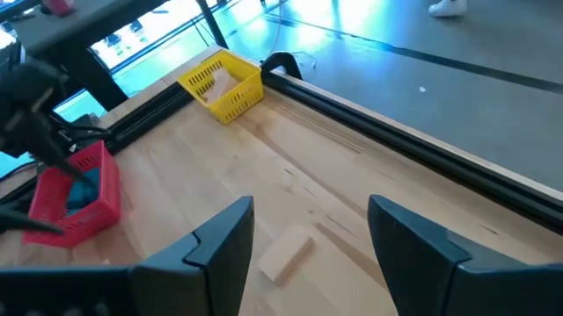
camera distance: the point at (310,68) less than the point at (332,301)?
No.
Estimate depth: the point at (243,280). [centimeters] Number only.
9.0
Give me the depth of the point at (458,249). [centimeters] Number only.
6.4
